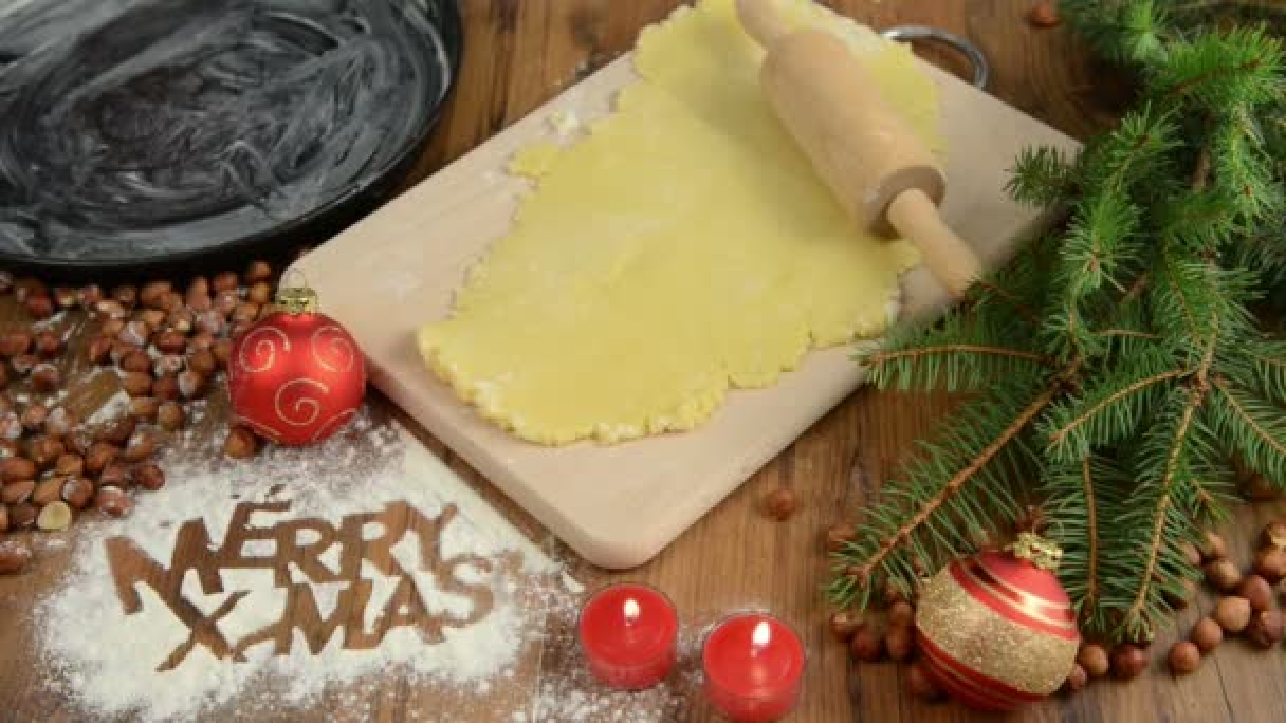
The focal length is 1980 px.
Determine the physical width of the red candle at (629, 635). (in centimetres) Just the number.
Answer:
4
Not the length, the width: how wide is the wooden cutting board at (652, 468), in centimetres? Just the number.
Answer:
21
Is the red bauble with gold glitter at (999, 626)'s width bigger than 10cm?
Answer:
no
